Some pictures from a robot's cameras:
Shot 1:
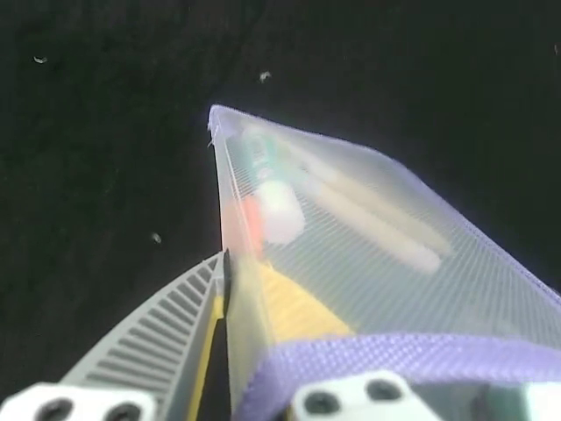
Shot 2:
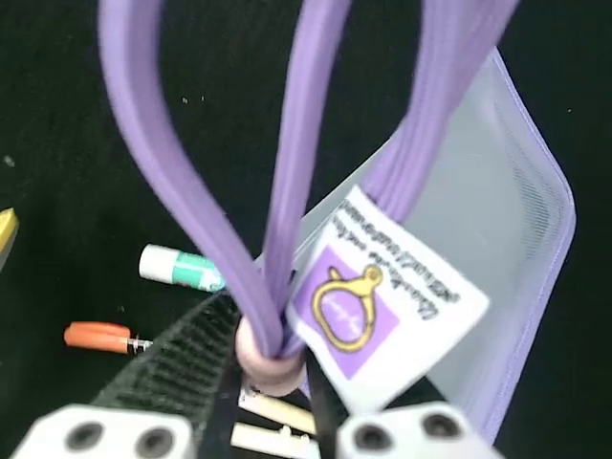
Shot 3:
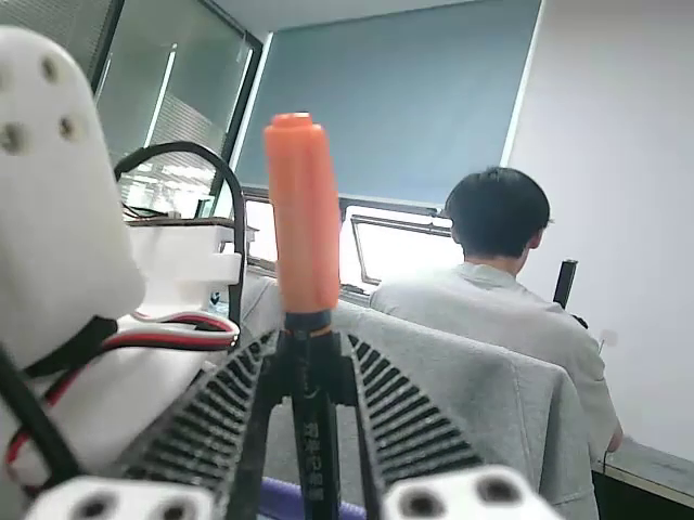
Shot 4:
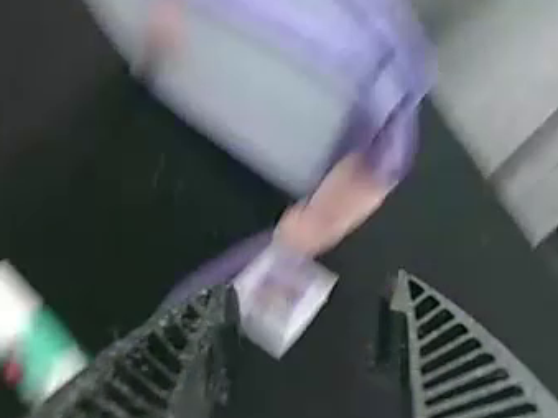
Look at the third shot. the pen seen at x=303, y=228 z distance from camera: 112 millimeters
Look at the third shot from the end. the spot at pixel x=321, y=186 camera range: 286 millimeters
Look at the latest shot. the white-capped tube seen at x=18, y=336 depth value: 283 millimeters
